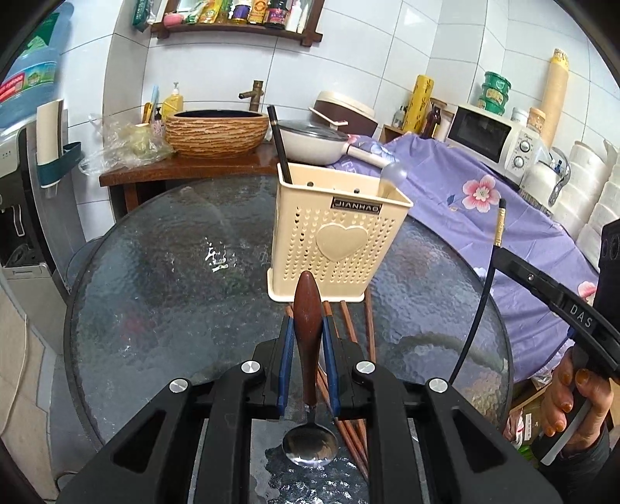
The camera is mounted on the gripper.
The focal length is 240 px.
distance from camera to the cream utensil holder at 337,233 (mm) = 241
larger camera distance the wooden-handled spoon at 307,321 or point 321,273 = point 321,273
estimated 3D distance, the cream utensil holder at 337,233 to point 363,266 (mm) = 66
point 270,406 → the wooden-handled spoon at 307,321 length (mm) = 53
